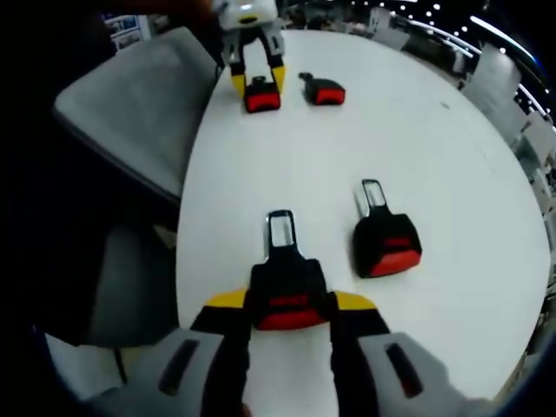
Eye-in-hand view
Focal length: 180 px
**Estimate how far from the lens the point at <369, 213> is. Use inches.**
Somewhere near 5.5 inches.

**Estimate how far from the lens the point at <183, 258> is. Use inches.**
Somewhere near 5.6 inches.

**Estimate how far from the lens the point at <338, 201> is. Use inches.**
Somewhere near 6.4 inches.

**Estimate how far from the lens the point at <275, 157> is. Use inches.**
Somewhere near 7.5 inches.

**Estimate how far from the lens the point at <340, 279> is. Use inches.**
Somewhere near 5.2 inches.

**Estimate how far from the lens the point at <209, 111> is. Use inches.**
Somewhere near 9.8 inches.

